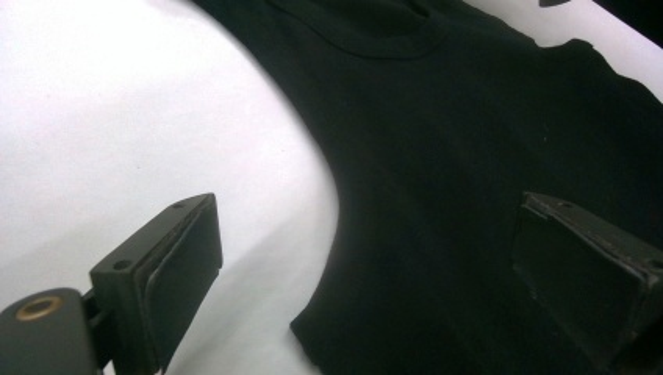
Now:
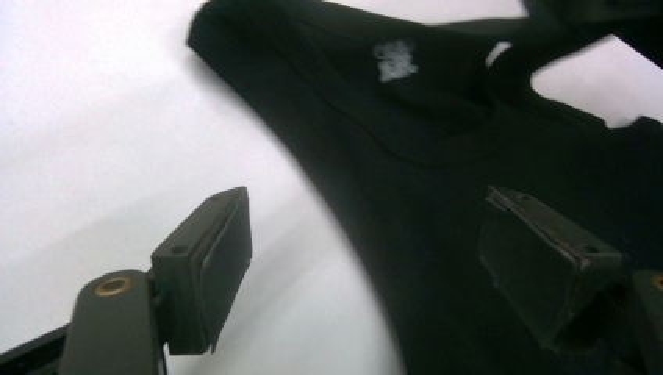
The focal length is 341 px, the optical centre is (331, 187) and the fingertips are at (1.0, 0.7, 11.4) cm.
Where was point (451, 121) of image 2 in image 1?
[391, 26]
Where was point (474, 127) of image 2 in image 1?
[413, 32]
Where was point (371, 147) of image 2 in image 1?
[316, 39]
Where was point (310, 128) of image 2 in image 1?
[262, 24]
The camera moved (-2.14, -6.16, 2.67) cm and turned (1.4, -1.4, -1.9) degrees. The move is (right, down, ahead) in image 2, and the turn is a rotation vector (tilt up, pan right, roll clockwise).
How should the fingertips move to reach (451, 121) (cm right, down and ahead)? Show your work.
In image 1: (391, 26)
Lens distortion: small
With the camera's turn undone = (391, 26) rotated by (-1.4, 1.4, 1.9) degrees = (404, 38)
Parallax in y = 38 - 121 = -83 px
Pixels from centre = 38 - 187 = -149 px
Depth = (focal length × move down - pixels from centre × move ahead) / parallax = (341 × (-6.16) - (-149) × 2.67) / (-83) = (-2100.56 - (-397.83)) / (-83) = -1702.73 / (-83) = 20.5 cm
Right of the camera = (x - centre x) × depth / focal length = (451 - 331) × 20.5 / 341 = 7.2 cm
Down from the camera = (y - centre y) × depth / focal length = (121 - 187) × 20.5 / 341 = -4.0 cm
From the fingertips = (right, down, depth) - fingertips = (7.2, -4.0, 20.5) - (1.0, 0.7, 11.4) = (6.2, -4.7, 9.1) cm
Would the fingertips close on that exact spot? no
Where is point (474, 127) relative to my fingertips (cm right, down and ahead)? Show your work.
In image 1: (413, 32)
Lens distortion: small
With the camera's turn undone = (413, 32) rotated by (-1.4, 1.4, 1.9) degrees = (426, 44)
Parallax in y = 44 - 127 = -83 px
Pixels from centre = 44 - 187 = -143 px
Depth = (focal length × move down - pixels from centre × move ahead) / parallax = (341 × (-6.16) - (-143) × 2.67) / (-83) = (-2100.56 - (-381.81)) / (-83) = -1718.75 / (-83) = 20.7 cm
Right of the camera = (x - centre x) × depth / focal length = (474 - 331) × 20.7 / 341 = 8.7 cm
Down from the camera = (y - centre y) × depth / focal length = (127 - 187) × 20.7 / 341 = -3.6 cm
From the fingertips = (right, down, depth) - fingertips = (8.7, -3.6, 20.7) - (1.0, 0.7, 11.4) = (7.7, -4.3, 9.3) cm
Would the fingertips close on that exact spot? no
